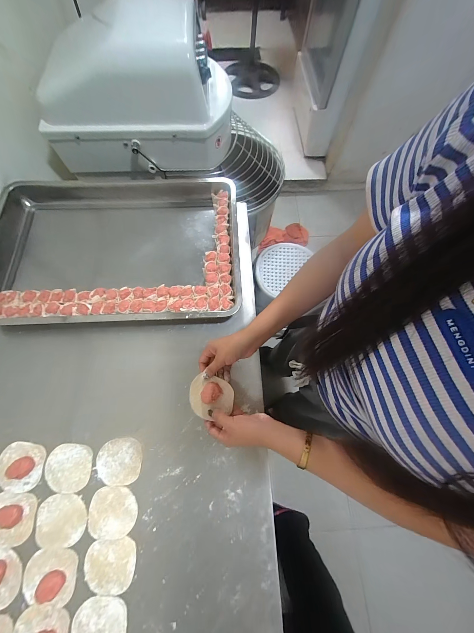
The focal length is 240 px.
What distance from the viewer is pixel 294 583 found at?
0.749 metres

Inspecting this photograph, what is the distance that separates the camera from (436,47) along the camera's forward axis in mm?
961

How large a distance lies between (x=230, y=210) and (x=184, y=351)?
1.264 feet

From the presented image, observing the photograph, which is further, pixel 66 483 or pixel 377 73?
pixel 377 73

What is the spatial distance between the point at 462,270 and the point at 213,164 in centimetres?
79.0

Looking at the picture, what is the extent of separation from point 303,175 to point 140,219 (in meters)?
1.430

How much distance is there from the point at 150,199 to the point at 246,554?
0.815m

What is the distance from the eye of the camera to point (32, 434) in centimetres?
46.1

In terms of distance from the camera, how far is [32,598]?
1.250ft

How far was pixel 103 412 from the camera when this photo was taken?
0.475 m

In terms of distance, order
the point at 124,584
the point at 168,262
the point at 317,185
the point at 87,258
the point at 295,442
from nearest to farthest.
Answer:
the point at 295,442 < the point at 124,584 < the point at 168,262 < the point at 87,258 < the point at 317,185

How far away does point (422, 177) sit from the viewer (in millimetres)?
194

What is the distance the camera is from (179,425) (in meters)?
0.470

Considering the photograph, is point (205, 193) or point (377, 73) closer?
point (205, 193)

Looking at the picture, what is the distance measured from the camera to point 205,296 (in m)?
0.530

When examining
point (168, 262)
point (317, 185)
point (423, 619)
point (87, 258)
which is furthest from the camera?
point (317, 185)

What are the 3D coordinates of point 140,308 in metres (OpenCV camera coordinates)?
(-0.212, -0.018, 0.519)

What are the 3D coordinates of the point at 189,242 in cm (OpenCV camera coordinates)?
(-12.7, -19.8, 62.7)

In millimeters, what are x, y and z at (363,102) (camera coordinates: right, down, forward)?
(633, -1065, 1172)

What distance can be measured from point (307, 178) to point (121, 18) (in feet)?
4.213

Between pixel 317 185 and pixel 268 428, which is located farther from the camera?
pixel 317 185

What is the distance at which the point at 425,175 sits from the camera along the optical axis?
0.191 m

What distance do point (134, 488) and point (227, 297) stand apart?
0.410m
